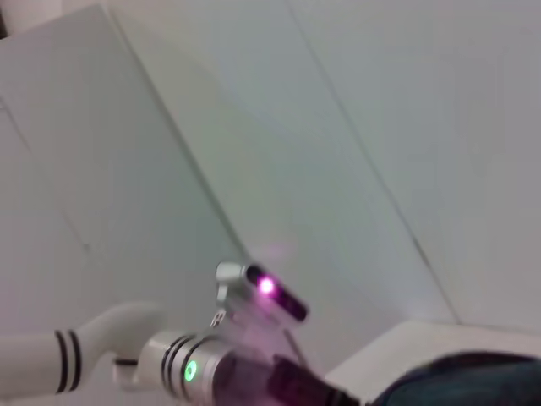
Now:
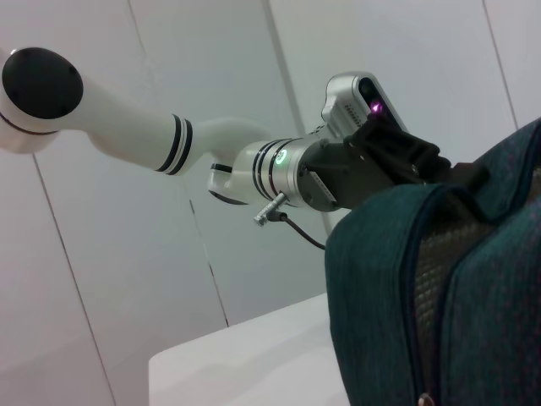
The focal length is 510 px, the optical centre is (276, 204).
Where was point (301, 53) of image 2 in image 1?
[203, 148]
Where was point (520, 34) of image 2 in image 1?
[389, 153]
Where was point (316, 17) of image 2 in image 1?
[208, 119]
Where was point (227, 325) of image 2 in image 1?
out of view
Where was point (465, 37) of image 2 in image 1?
[343, 151]
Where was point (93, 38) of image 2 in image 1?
out of view
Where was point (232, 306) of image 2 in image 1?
out of view
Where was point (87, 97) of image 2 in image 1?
out of view
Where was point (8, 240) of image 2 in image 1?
out of view
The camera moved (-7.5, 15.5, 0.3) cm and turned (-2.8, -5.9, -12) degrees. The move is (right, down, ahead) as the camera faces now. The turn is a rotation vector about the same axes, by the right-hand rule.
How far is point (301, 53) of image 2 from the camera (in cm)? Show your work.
Match in image 1: (203, 148)
Lens distortion: small
With the camera's turn undone = (203, 148) rotated by (2.8, 5.9, 12) degrees = (271, 115)
Disparity in y = 115 - 53 = 62 px
Pixels from centre = 115 - 204 = -89 px
Depth = (focal length × move down - pixels from centre × move ahead) / disparity = (510 × 15.5 - (-89) × 0.3) / 62 = (7905 - (-26.7)) / 62 = 7931.7 / 62 = 127.9 cm
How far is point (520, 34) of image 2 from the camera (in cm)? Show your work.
Match in image 1: (389, 153)
Lens distortion: small
With the camera's turn undone = (389, 153) rotated by (2.8, 5.9, 12) degrees = (457, 157)
Disparity in y = 157 - 34 = 123 px
Pixels from centre = 157 - 204 = -47 px
Depth = (focal length × move down - pixels from centre × move ahead) / disparity = (510 × 15.5 - (-47) × 0.3) / 123 = (7905 - (-14.1)) / 123 = 7919.1 / 123 = 64.4 cm
